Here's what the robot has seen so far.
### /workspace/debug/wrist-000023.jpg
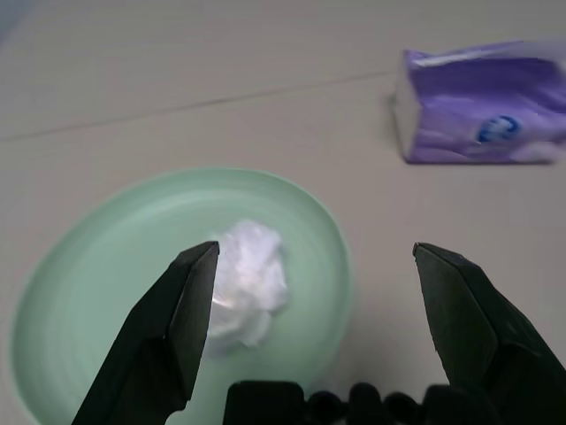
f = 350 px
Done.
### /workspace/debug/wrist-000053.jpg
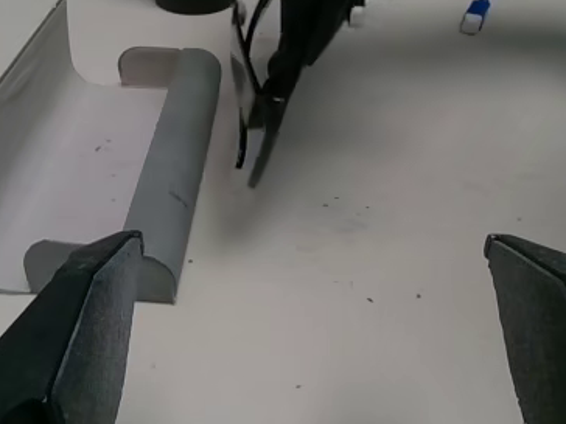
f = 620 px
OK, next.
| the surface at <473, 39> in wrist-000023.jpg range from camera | 0.43 m |
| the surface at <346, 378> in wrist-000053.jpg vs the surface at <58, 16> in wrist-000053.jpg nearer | the surface at <346, 378> in wrist-000053.jpg |
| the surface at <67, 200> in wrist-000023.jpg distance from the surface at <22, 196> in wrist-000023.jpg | 0.05 m |
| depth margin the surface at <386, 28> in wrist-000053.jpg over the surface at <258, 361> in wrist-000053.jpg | 0.19 m |
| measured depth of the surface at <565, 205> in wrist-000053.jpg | 0.28 m |
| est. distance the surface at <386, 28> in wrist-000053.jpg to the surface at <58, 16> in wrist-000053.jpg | 0.21 m |
